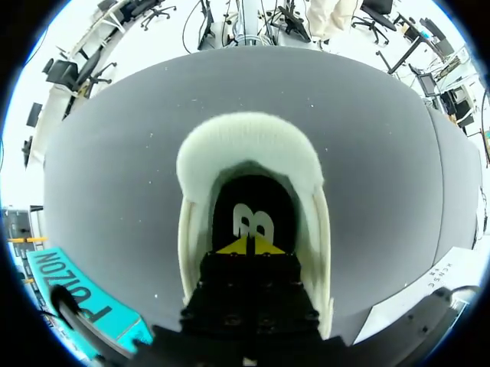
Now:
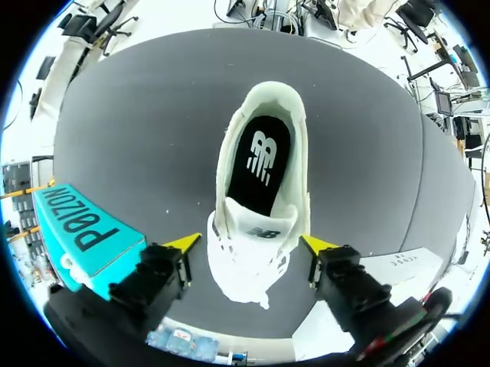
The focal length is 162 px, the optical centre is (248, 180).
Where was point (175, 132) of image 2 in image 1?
[145, 202]
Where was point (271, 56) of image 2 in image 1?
[246, 78]
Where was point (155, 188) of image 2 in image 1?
[139, 268]
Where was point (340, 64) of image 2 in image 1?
[332, 71]
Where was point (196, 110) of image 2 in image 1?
[163, 170]
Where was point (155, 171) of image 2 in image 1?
[133, 249]
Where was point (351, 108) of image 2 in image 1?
[361, 124]
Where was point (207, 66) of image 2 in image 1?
[170, 108]
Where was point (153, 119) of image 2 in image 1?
[120, 186]
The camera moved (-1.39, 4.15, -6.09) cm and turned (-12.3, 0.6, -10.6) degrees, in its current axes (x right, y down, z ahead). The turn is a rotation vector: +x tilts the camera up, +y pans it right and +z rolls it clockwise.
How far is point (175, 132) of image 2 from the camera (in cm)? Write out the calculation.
Match in image 1: (145, 202)
Lens distortion: too large to triangulate
Estimated depth ≈ 22.6 cm
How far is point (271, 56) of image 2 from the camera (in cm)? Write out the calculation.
Match in image 1: (246, 78)
Lens distortion: too large to triangulate
Estimated depth ≈ 20.4 cm
